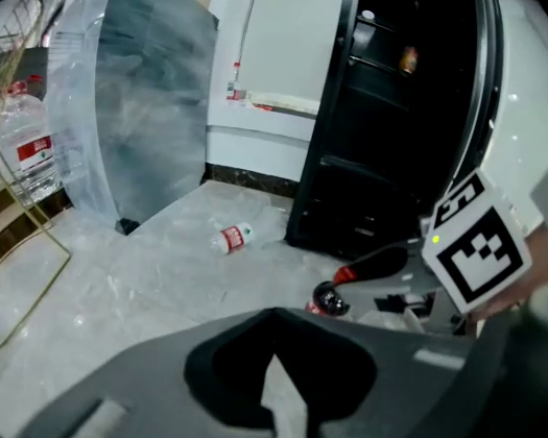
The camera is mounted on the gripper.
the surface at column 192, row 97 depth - 19.4 inches
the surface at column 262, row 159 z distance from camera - 29.4 inches
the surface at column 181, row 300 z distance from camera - 11.0 inches
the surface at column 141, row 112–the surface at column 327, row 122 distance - 19.8 inches
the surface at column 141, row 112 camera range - 12.6 inches
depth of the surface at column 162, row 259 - 14.0 inches
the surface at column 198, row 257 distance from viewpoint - 15.4 inches
